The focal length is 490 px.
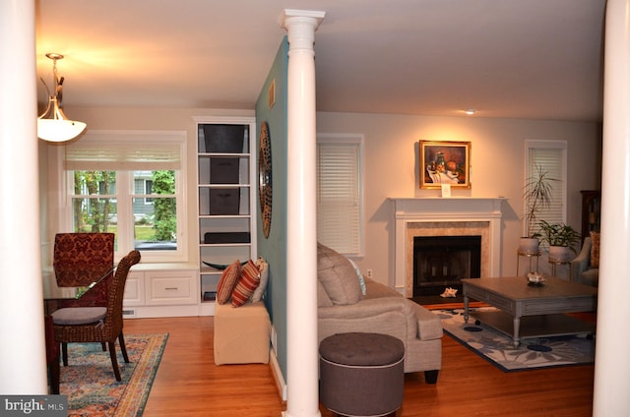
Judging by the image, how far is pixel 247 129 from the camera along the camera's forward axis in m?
5.88

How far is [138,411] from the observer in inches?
125

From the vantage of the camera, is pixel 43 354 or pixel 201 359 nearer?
pixel 43 354

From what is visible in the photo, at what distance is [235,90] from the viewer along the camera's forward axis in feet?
16.0

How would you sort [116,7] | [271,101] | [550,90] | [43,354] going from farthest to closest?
[550,90] > [271,101] > [116,7] > [43,354]

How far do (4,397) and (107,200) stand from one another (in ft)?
14.8

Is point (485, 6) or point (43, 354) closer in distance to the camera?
point (43, 354)

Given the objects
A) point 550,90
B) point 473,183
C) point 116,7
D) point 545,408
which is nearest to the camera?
point 116,7

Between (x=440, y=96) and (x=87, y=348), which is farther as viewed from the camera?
(x=440, y=96)

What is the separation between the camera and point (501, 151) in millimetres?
6785

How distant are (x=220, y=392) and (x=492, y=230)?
180 inches

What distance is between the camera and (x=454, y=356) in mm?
4242

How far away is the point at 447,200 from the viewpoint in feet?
21.4

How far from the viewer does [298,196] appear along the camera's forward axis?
9.12 ft

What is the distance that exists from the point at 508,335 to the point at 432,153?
8.97 feet

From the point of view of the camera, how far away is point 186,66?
3949mm

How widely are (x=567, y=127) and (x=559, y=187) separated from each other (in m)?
0.86

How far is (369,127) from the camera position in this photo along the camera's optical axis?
636cm

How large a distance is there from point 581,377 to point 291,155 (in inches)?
114

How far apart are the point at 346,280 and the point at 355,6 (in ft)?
6.05

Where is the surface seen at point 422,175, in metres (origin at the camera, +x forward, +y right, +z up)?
(6.46, 1.43, 0.44)

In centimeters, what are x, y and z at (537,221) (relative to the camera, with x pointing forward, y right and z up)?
(696, 318, -19)

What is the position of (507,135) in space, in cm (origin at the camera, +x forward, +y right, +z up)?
(679, 267, 102)
